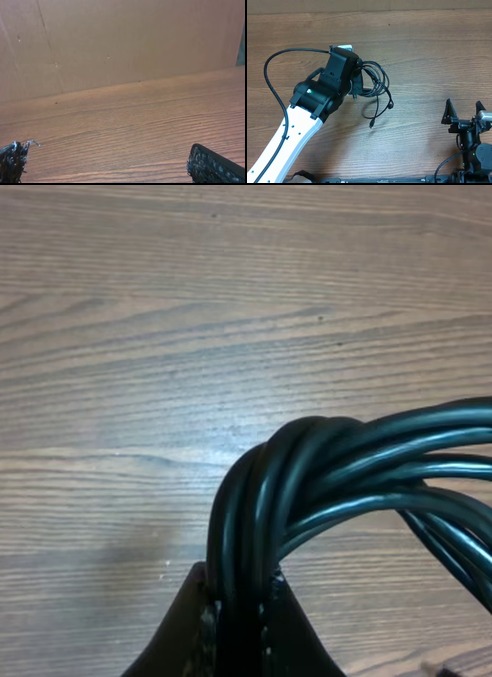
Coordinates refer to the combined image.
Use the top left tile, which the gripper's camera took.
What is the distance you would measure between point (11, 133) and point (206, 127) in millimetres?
494

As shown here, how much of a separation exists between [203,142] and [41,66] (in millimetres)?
551

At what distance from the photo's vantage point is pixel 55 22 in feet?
1.737

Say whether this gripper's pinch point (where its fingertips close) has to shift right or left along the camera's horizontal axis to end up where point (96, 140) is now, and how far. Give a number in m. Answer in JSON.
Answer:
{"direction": "left", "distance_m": 0.053}

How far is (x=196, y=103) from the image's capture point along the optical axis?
0.458 meters

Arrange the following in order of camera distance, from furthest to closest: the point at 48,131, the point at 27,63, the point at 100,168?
the point at 27,63 → the point at 48,131 → the point at 100,168

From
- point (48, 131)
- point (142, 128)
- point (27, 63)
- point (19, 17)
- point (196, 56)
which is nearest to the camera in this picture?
point (142, 128)

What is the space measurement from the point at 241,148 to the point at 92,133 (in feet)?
0.979

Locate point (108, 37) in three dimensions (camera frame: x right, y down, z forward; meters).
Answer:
(-0.049, -0.187, 0.565)

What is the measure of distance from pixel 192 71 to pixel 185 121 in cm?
31.3

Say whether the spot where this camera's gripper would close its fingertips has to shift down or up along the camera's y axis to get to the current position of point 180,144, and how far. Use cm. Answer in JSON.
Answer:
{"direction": "down", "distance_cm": 7.1}

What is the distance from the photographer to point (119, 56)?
596 mm

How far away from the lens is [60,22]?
531mm

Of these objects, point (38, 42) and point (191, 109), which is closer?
point (191, 109)

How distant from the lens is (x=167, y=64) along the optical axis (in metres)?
0.626

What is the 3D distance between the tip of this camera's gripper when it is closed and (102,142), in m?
0.285

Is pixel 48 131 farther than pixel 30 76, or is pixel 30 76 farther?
pixel 30 76

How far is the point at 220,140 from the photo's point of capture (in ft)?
1.094

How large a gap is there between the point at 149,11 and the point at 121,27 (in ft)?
0.334

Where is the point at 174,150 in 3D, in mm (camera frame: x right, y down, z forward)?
(99, 113, 326)

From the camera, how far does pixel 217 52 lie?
2.047 feet

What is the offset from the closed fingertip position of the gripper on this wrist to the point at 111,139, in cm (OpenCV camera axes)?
(-1.8, 7.3, 27.8)

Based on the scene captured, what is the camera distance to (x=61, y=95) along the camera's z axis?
2.007ft

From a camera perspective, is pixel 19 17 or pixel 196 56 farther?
pixel 196 56

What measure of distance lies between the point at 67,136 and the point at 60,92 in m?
0.281

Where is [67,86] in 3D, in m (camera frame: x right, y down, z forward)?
(-0.212, -0.019, 0.625)

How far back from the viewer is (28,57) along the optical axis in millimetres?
566
